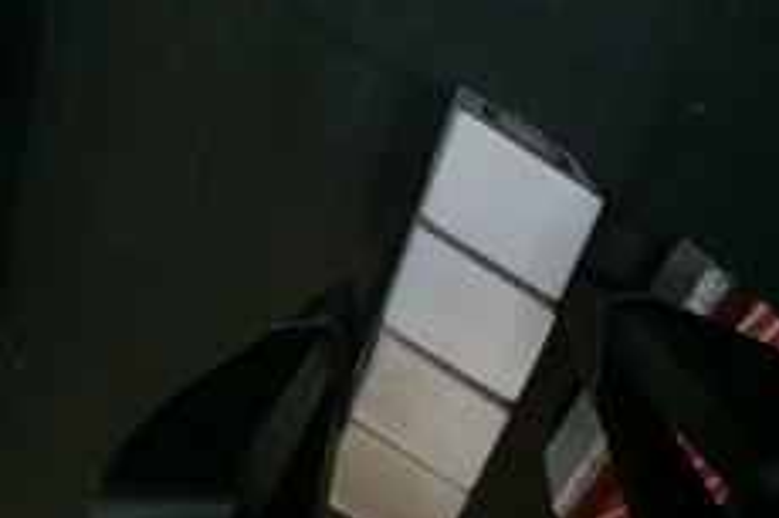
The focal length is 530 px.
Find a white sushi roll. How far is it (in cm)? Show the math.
Position in the image: (475, 309)
Edges: (383, 300), (533, 362)
Span in the image = sqrt((533 - 383)^2 + (362 - 300)^2) = 162 px
Physical span: about 3.9 cm
Distance from the camera = focal length * physical span / span in the image = 530 * 3.9 / 162 = 12.8 cm
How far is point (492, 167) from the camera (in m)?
0.124
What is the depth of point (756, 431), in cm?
7.3
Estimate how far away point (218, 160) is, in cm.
16.4
